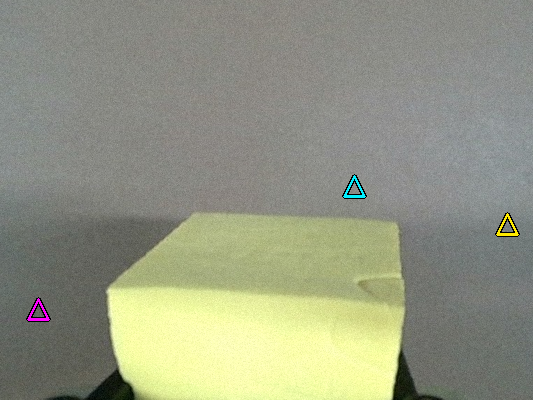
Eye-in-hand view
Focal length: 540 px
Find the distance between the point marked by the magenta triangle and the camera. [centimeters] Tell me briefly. Depth: 26 centimeters.
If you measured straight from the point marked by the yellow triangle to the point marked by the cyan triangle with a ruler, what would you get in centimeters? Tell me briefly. Looks like 9 centimeters.
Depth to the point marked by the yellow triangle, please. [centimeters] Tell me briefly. About 28 centimeters.
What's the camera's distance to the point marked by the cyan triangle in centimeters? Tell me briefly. Maybe 28 centimeters.
